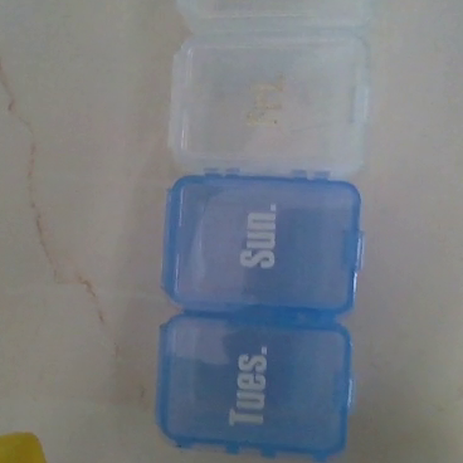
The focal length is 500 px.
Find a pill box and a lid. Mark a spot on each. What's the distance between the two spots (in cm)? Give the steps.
Pill box: pixel (253, 243), depth ≈ 10.2 cm
Lid: pixel (259, 386), depth ≈ 10.3 cm
Gap across the image ≈ 3.0 cm
Depth gap = 10.3 - 10.2 = 0.1 cm
Total distance = √(gap across the image² + depth gap²) = √(3.0² + 0.1²) = 3.0 cm
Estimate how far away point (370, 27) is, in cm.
11.7
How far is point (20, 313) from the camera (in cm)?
13.0
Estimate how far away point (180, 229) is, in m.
0.105
